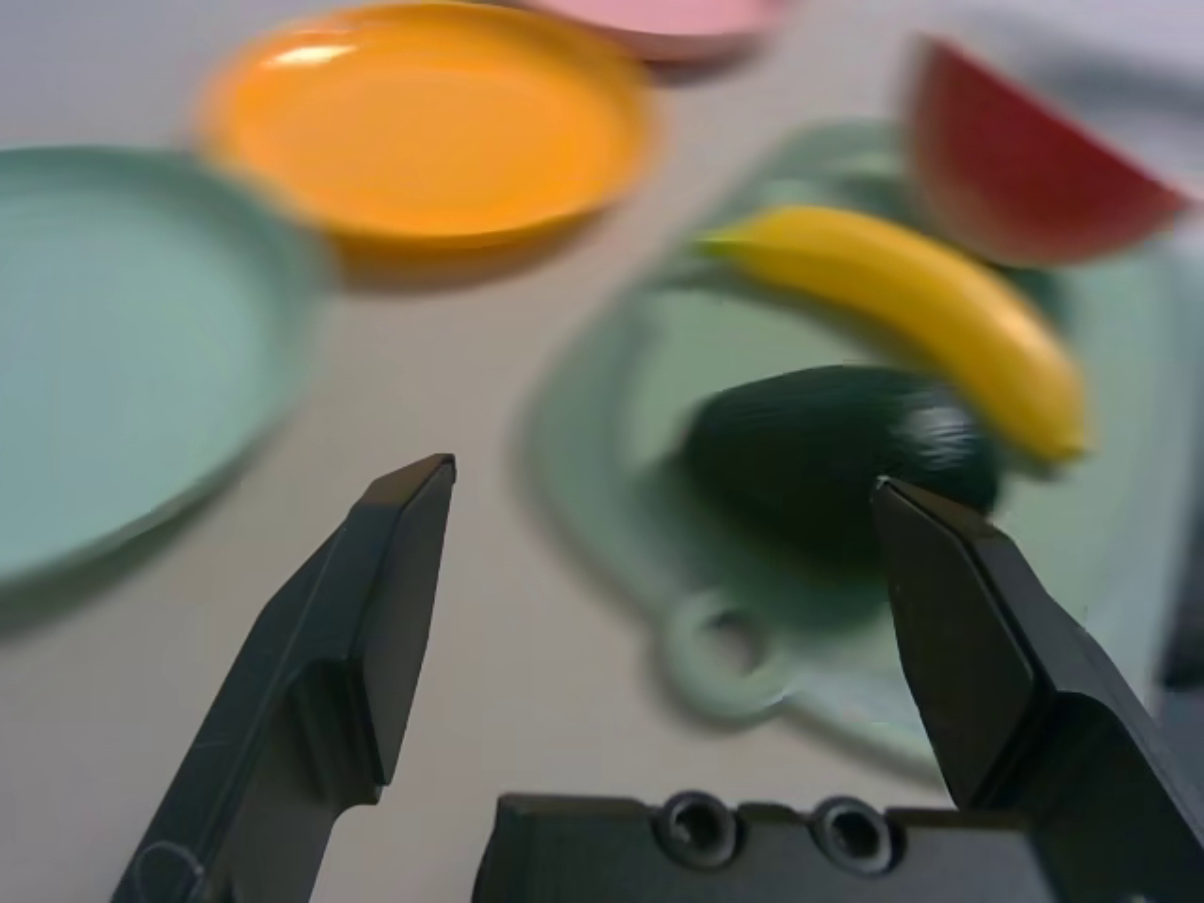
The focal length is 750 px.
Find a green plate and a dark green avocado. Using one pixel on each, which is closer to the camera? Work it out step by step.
Green plate: pixel (697, 330), depth ≈ 29.6 cm
Dark green avocado: pixel (792, 450), depth ≈ 19.9 cm
Compare the depths: 19.9 < 29.6
Answer: dark green avocado
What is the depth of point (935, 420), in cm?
19.3
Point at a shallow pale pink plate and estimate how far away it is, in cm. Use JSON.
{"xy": [659, 29], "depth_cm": 43.2}
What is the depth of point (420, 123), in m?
0.354
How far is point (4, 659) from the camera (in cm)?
20.2
